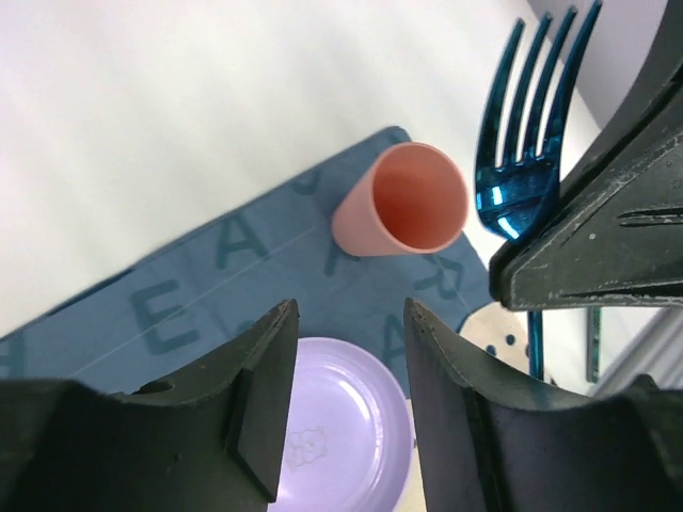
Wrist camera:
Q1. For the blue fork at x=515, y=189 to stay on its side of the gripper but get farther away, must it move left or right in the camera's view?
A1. right

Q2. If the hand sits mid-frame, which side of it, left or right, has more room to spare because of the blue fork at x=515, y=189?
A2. left

